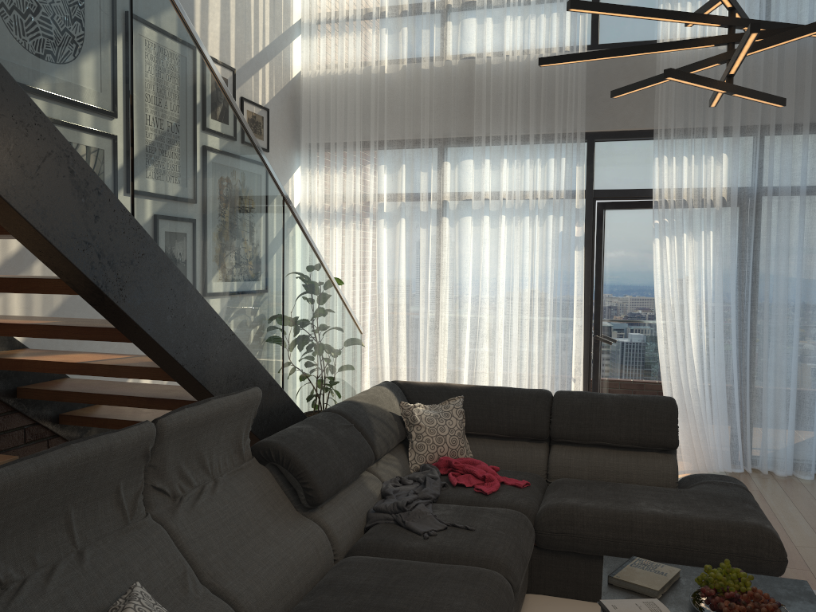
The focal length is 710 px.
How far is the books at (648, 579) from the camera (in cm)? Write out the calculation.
Edge pixels: (608, 582), (680, 570)
Real size: about 25.8 cm
Size in pixels = sqrt((680 - 608)^2 + (582 - 570)^2) = 73 px
Distance = focal length * real size / size in pixels = 710 * 25.8 / 73 = 250.9 cm
